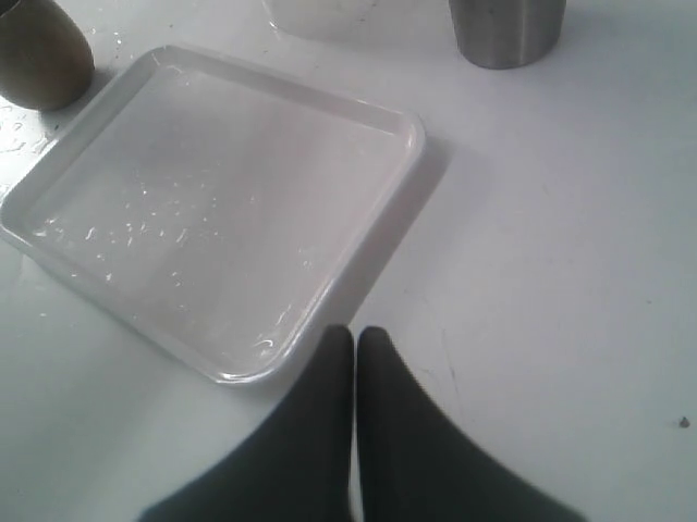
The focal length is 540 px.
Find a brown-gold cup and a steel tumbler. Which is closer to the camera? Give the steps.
Brown-gold cup: pixel (38, 49), depth ≈ 37.2 cm
Steel tumbler: pixel (506, 27), depth ≈ 29.6 cm
Depths: 29.6 < 37.2
Closer to the camera: steel tumbler
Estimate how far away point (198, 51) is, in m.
0.39
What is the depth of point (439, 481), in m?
0.06
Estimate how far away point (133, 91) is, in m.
0.40
